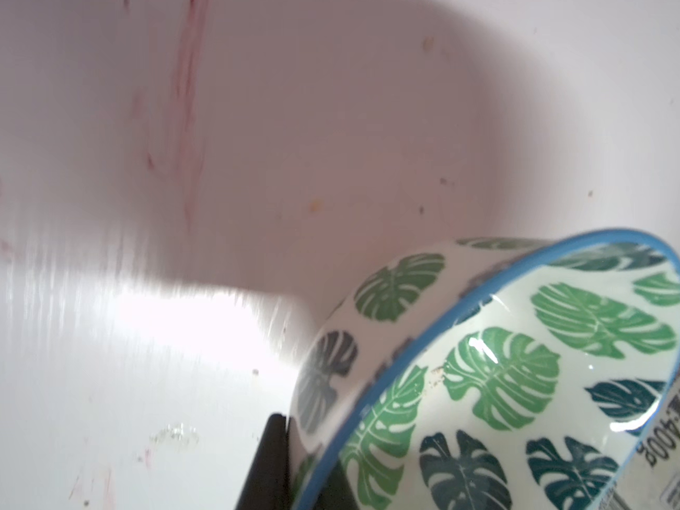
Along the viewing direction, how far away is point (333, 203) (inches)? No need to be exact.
5 inches.
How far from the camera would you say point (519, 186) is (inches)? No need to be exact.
6 inches.
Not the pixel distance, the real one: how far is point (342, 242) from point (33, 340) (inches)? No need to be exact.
4 inches.
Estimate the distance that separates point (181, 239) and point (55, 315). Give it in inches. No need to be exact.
2 inches.
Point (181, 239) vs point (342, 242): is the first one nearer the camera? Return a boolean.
True
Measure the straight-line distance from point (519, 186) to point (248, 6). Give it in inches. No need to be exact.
5 inches.
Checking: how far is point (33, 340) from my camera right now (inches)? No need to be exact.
4 inches.
